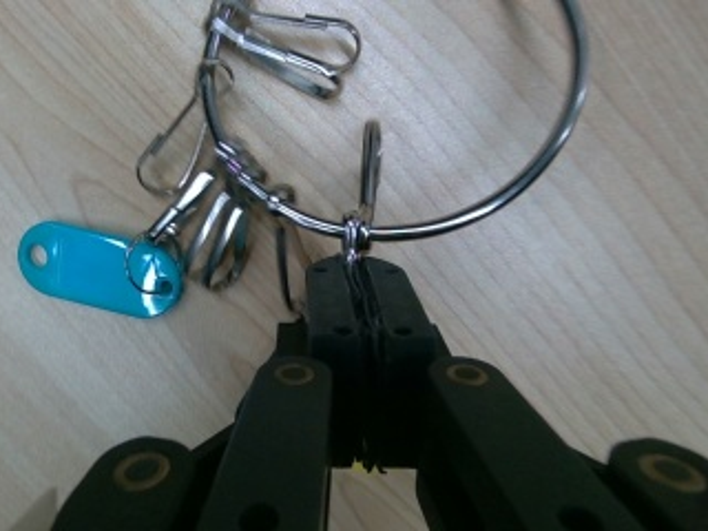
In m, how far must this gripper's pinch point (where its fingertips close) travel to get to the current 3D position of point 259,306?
0.033

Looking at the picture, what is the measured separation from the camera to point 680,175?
5.47 inches

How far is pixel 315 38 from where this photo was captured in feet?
0.410

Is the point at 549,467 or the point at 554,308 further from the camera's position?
the point at 554,308

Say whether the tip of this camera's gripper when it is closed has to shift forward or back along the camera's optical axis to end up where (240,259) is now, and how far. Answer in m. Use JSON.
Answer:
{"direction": "forward", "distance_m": 0.019}

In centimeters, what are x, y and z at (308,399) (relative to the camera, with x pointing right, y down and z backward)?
(-0.6, 1.9, -6.6)

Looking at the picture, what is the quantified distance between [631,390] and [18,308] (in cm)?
18.0

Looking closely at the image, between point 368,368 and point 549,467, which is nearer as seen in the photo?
point 549,467

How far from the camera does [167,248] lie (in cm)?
12.6

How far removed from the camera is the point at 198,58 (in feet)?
0.403

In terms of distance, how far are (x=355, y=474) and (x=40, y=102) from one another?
139 mm

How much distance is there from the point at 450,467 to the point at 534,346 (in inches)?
3.42

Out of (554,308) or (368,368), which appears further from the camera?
(554,308)

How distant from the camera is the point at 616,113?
5.31 inches

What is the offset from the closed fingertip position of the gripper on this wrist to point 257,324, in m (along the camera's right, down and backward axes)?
(-0.026, 0.010, -0.023)

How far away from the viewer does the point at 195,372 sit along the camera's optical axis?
0.446 ft

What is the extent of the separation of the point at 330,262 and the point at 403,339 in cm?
4.6

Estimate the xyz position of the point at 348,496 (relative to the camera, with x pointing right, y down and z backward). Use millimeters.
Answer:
(-2, 71, -148)

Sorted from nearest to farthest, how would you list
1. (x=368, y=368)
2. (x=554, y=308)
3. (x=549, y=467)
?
(x=549, y=467), (x=368, y=368), (x=554, y=308)

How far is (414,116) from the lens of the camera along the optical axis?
13.1 centimetres

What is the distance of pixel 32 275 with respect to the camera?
0.124 metres

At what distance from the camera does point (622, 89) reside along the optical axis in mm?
134

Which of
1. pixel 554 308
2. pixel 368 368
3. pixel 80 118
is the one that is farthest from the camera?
pixel 554 308

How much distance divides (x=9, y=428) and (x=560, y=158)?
0.177 m

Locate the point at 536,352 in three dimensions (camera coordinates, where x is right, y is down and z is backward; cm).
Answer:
(5.2, 2.5, -14.5)

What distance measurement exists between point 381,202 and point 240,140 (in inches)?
1.65

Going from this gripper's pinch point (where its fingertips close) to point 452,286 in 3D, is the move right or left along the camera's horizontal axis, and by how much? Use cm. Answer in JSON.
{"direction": "right", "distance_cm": 2.9}
